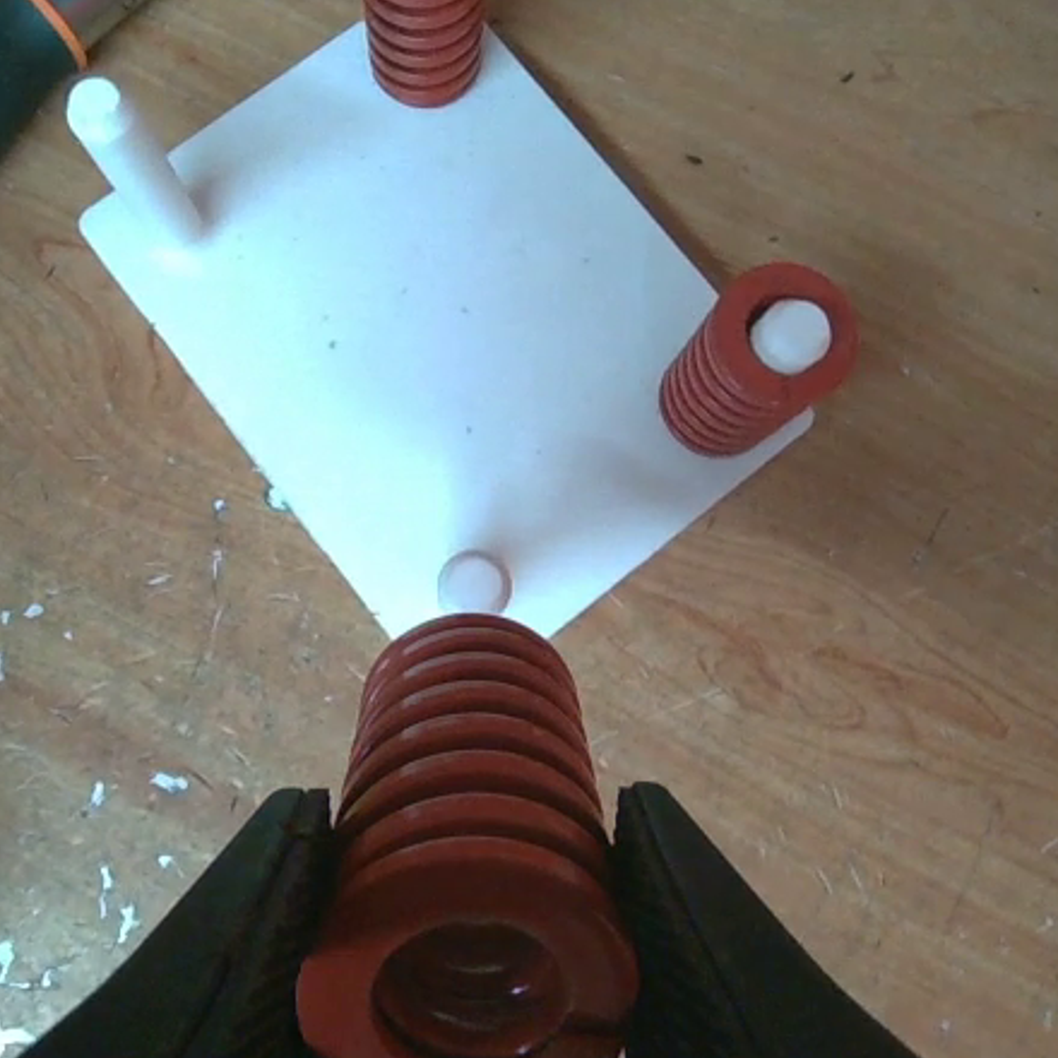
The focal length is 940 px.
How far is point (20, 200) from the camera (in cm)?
25.6
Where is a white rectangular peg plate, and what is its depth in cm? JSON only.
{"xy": [431, 345], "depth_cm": 23.7}
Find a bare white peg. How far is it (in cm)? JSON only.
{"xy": [472, 575], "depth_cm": 17.2}
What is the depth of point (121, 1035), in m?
0.05
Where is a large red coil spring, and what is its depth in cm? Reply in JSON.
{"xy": [472, 948], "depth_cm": 8.5}
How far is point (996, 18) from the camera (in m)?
0.27
